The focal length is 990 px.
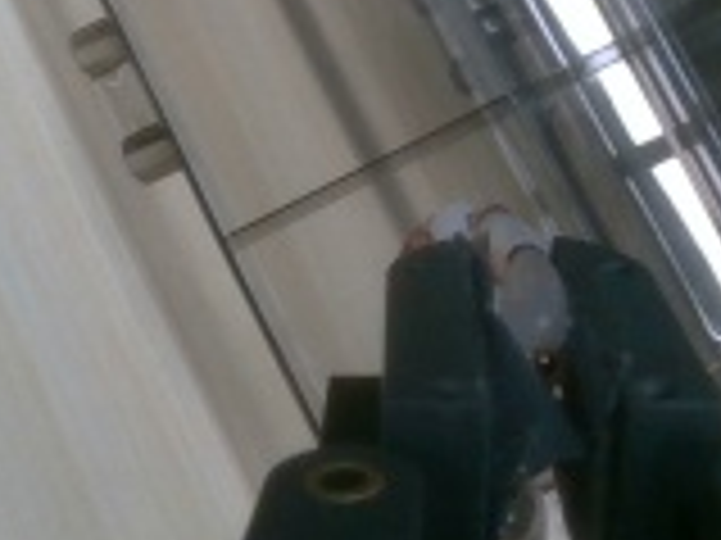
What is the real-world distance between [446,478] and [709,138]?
0.427 feet

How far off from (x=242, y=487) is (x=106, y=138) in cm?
10.7

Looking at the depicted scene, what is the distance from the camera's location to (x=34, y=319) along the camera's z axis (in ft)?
0.93

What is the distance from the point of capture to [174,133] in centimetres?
19.7

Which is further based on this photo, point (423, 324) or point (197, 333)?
point (197, 333)

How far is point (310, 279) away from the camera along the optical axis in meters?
0.28

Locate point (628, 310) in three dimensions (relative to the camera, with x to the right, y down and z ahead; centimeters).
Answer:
(2.6, 0.4, 9.3)

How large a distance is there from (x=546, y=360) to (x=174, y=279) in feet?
0.65

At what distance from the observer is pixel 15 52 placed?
29.0cm

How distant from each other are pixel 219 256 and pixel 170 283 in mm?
16

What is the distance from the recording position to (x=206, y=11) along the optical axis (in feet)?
0.96

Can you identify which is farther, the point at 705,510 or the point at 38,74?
the point at 38,74

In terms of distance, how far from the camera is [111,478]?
0.914 ft

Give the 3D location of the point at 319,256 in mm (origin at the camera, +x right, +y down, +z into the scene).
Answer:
(-11, -4, 286)

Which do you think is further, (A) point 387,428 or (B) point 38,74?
(B) point 38,74

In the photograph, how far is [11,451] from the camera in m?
0.28

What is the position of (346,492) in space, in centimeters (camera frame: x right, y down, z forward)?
(-0.1, 1.6, 7.3)

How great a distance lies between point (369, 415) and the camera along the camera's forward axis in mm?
88

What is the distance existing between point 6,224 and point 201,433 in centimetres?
8.1

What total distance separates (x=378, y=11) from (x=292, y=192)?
61mm

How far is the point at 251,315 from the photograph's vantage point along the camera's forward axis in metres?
0.28
